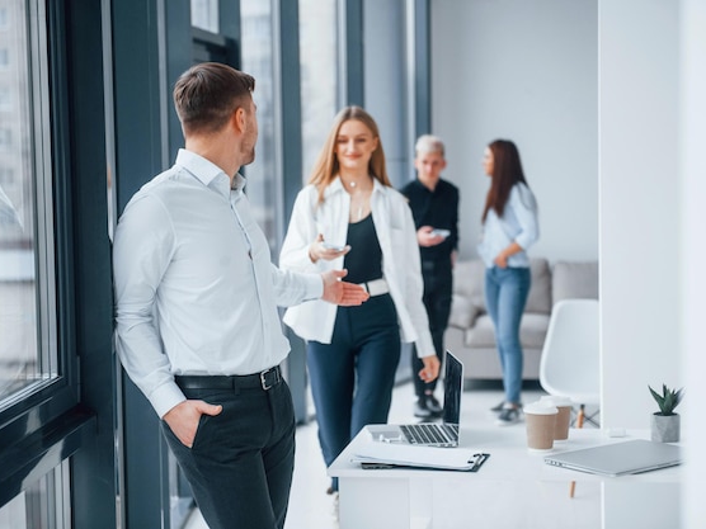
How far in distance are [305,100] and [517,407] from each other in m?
2.46

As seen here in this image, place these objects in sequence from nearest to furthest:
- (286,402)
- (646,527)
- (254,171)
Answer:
1. (286,402)
2. (646,527)
3. (254,171)

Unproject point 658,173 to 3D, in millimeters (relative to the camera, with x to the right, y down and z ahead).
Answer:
(1086, -325, 3424)

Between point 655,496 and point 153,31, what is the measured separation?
223 cm

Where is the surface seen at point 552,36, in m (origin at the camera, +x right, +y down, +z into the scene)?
(1.68, -1.92, 8.10)

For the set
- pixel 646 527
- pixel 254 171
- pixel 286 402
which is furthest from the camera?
pixel 254 171

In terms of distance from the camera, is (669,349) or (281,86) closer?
(669,349)

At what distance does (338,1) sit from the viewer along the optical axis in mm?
6767

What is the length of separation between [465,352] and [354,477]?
15.4 ft

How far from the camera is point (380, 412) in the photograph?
12.4 ft

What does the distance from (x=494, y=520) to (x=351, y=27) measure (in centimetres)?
379

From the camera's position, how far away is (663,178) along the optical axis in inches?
135

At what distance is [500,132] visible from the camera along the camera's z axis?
824 cm

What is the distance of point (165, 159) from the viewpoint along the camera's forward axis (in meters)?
3.82

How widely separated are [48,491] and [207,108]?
103cm

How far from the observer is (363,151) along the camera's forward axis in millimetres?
3900

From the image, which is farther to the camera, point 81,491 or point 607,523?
point 607,523

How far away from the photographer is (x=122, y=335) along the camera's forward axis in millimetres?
2054

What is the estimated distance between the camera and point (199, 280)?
6.68ft

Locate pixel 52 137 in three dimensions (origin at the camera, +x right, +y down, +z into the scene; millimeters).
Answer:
(-725, -307, 2340)

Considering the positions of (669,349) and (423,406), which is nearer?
(669,349)

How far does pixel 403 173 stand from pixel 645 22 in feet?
15.3

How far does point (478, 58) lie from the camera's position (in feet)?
27.0
